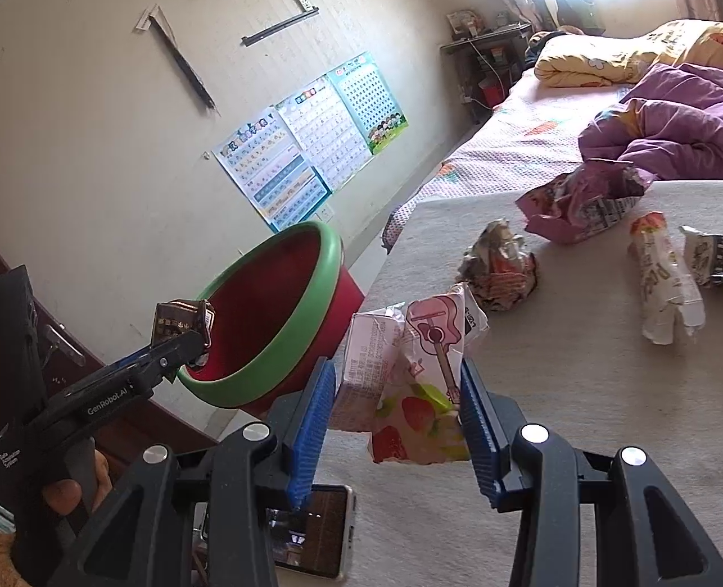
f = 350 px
Operator: Of point (109, 388) and point (421, 414), which sits deeper in the scene?
Robot: Point (109, 388) is the more distant one.
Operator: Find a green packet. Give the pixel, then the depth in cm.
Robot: I can't answer that: there isn't a green packet in the photo.
Operator: Give the depth of point (134, 157) relative to the camera.
Robot: The depth is 113.5 cm.
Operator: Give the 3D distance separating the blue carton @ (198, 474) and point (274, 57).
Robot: I don't see a blue carton.
Operator: At which pixel can you see a squashed pink drink carton, and how far away, in cm?
Robot: (410, 371), 11.6 cm
